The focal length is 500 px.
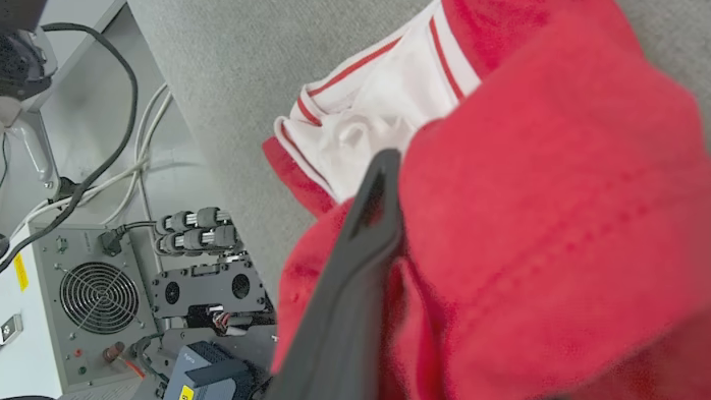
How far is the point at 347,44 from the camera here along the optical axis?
23.0 centimetres

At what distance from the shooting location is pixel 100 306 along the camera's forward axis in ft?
2.550

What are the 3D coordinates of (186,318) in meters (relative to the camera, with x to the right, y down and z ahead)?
(-0.172, 0.119, 0.552)

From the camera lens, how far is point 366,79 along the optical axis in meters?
0.205

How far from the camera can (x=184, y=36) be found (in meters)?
0.313

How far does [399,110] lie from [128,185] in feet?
2.490

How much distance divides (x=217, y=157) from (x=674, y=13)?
9.21 inches

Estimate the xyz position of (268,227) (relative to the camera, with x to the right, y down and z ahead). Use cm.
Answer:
(-4.3, 1.3, 26.0)

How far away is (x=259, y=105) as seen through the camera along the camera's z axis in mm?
267

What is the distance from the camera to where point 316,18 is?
0.797 feet

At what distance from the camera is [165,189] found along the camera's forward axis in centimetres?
82.4

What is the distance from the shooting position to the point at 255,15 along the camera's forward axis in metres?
0.272

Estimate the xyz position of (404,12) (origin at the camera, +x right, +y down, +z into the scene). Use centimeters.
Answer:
(2.1, -8.2, 21.1)

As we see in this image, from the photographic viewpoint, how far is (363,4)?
0.225 meters
